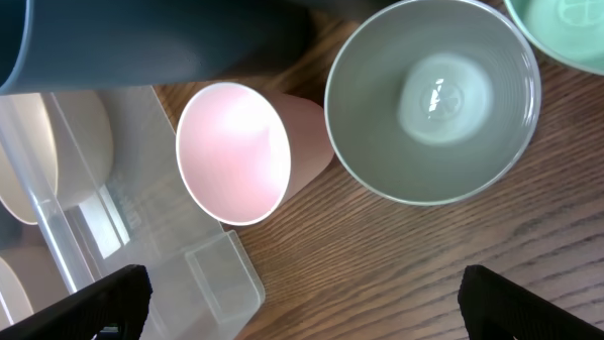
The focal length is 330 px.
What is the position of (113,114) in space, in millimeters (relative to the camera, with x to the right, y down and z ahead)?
(-199, -59, 342)

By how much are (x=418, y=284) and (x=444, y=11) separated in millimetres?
171

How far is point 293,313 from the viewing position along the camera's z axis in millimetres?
279

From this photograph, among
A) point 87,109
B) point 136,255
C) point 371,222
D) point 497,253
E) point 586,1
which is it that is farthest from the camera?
point 136,255

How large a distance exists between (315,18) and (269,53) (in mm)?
53

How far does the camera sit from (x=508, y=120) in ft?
0.455

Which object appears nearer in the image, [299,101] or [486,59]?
[486,59]

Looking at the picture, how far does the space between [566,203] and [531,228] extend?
21mm

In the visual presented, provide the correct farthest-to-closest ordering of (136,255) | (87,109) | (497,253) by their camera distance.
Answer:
1. (136,255)
2. (87,109)
3. (497,253)

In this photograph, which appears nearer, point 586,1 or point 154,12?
point 154,12

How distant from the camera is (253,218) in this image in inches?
6.77

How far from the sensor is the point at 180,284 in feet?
1.132

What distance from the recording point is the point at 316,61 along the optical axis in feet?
0.736

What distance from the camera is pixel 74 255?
175 mm

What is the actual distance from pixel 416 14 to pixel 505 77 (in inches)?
2.07

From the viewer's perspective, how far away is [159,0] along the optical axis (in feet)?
0.359

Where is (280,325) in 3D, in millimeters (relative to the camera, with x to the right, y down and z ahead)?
(-19, 137, 290)

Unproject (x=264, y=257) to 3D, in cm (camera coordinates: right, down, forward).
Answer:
(-3.3, 7.5, 28.3)

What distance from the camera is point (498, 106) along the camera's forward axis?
0.555ft

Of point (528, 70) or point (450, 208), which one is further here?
point (450, 208)

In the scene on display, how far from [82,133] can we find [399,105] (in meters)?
0.282

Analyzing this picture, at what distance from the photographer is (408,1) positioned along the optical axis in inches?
4.50

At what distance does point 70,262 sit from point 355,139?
163 mm
